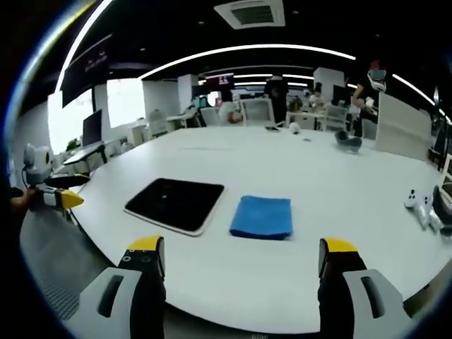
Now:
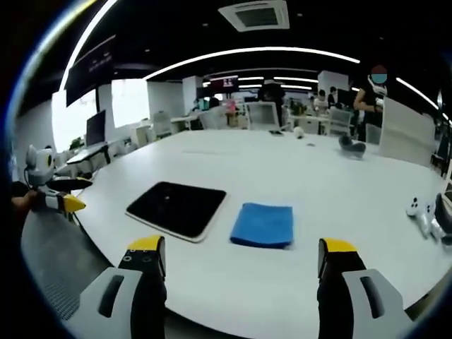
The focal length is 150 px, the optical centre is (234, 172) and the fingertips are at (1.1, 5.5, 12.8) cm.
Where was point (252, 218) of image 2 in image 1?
[251, 210]
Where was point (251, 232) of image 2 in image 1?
[250, 224]
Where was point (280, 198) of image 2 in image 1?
[277, 190]
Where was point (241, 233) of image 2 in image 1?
[241, 225]
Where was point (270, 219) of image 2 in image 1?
[269, 212]
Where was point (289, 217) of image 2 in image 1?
[288, 209]
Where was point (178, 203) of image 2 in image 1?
[176, 199]
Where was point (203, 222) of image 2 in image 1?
[201, 216]
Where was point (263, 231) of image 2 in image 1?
[262, 223]
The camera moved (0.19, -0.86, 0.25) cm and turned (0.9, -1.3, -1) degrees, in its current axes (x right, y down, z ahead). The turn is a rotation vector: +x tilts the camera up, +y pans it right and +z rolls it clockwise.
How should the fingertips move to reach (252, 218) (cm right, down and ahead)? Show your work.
Same point in image 1: (251, 210)
Lens distortion: small
With the camera's turn undone = (251, 210) rotated by (-0.9, 1.3, 1) degrees = (254, 213)
Shift in y = 213 - 218 = -5 px, too small to triangulate
Estimated depth ~ 26.1 cm
Right of the camera ~ 3.2 cm
Down from the camera ~ 8.3 cm
From the fingertips = (right, down, depth) - fingertips = (3.2, 8.3, 26.1) - (1.1, 5.5, 12.8) = (2.1, 2.8, 13.3) cm
If I closed now, would that point be between the fingertips? no
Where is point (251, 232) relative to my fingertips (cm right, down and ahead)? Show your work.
Same point in image 1: (250, 224)
Lens distortion: small
With the camera's turn undone = (250, 224) rotated by (-0.9, 1.3, 1) degrees = (253, 227)
Shift in y = 227 - 232 = -5 px, too small to triangulate
Estimated depth ~ 23.2 cm
Right of the camera ~ 2.9 cm
Down from the camera ~ 9.9 cm
From the fingertips = (right, down, depth) - fingertips = (2.9, 9.9, 23.2) - (1.1, 5.5, 12.8) = (1.8, 4.4, 10.4) cm
If I closed now, would that point be between the fingertips? no
